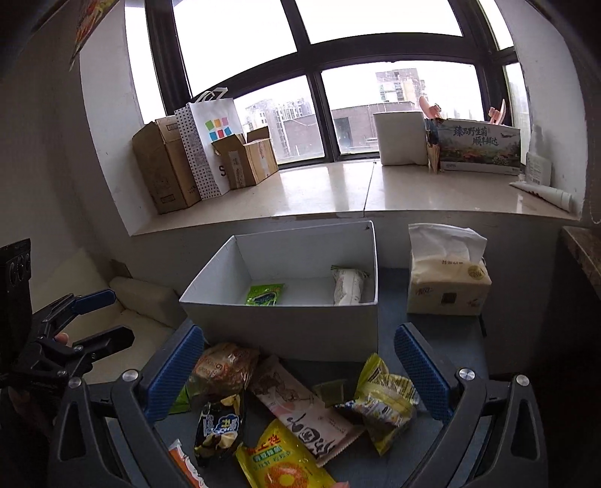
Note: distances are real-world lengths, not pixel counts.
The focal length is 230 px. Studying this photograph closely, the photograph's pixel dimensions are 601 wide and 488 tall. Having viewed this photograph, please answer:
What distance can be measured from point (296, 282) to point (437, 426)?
0.376 meters

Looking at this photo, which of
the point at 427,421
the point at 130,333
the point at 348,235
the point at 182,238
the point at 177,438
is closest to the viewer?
the point at 130,333

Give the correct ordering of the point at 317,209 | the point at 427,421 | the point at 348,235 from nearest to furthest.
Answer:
1. the point at 427,421
2. the point at 348,235
3. the point at 317,209

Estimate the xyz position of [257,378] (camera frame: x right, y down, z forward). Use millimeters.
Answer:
(-55, 166, 292)

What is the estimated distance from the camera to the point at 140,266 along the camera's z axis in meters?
0.890

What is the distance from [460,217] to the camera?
341mm

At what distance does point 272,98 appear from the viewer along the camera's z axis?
0.835 m

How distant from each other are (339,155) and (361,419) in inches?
36.61

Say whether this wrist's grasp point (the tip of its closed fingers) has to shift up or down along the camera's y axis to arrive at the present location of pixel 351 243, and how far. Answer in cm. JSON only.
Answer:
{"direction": "up", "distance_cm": 6.7}

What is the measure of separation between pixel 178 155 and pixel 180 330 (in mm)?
874

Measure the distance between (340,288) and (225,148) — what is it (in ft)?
2.258

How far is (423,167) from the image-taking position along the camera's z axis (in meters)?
0.605

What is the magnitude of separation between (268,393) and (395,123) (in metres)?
0.755

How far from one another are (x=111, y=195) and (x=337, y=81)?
1.018 meters

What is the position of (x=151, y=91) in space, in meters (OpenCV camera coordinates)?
(-0.747, -0.874, 0.774)

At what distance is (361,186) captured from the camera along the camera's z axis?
0.540 metres

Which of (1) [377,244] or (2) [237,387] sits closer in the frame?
(2) [237,387]

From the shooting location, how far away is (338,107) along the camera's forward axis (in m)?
0.780

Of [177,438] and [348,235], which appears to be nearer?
[177,438]

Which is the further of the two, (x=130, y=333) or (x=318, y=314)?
(x=318, y=314)

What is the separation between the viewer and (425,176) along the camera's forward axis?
0.520 meters

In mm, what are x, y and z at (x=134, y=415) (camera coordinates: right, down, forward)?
(-47, 46, 43)

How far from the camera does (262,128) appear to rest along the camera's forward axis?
900mm

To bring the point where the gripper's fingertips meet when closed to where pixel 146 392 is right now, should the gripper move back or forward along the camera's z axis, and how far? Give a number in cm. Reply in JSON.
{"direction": "back", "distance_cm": 7.3}

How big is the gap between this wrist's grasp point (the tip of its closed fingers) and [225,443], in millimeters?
185

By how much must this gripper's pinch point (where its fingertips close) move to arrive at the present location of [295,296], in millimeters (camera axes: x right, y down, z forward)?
(-2, 35, 317)

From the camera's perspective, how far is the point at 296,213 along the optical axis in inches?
18.77
